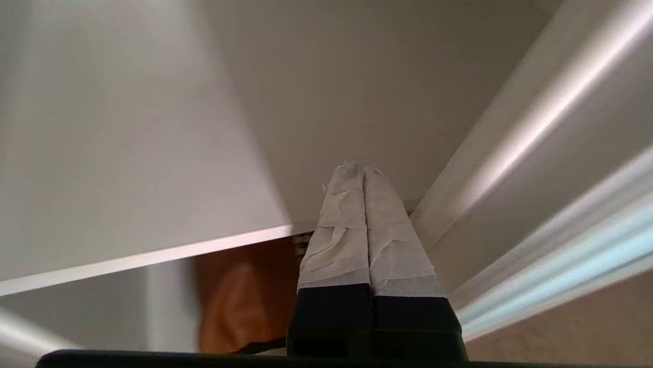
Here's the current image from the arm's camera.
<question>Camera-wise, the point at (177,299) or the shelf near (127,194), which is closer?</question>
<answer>shelf near (127,194)</answer>
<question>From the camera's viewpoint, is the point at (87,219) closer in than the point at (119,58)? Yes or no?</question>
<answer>yes</answer>
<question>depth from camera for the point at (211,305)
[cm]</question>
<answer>62.6</answer>
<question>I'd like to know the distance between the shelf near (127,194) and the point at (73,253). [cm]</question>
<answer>5.0</answer>
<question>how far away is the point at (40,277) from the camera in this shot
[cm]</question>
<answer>19.8</answer>
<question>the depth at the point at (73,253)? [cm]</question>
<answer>20.7</answer>
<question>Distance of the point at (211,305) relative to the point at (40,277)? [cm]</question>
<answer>46.2</answer>
